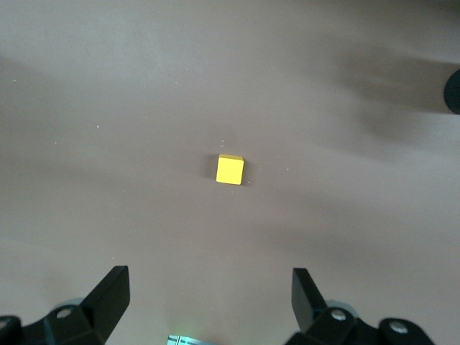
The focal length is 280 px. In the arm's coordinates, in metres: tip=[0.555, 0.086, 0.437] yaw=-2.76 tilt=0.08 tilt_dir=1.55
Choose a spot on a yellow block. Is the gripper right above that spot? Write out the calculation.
Yellow block: at (231, 164)
Where the gripper would land: (230, 166)
Gap right in the picture ≈ 0.001 m
Gap up in the picture ≈ 0.003 m
Picture right, in the arm's axes = (cos(yaw), sin(yaw)) = (cos(-2.76), sin(-2.76)) = (-0.928, -0.372)
Picture up, in the arm's axes = (-sin(yaw), cos(yaw)) = (0.372, -0.928)
Move = gap right × picture right + gap up × picture up = 0.001 × (-0.928, -0.372) + 0.003 × (0.372, -0.928) = (0.000, -0.003) m
Goal = tip + move = (0.555, 0.086) + (0.000, -0.003) = (0.555, 0.083) m
Length of the move = √(0.000² + (-0.003)²) = 0.003 m
Lined up (within 0.02 m)? 0.003 < 0.02, so yes
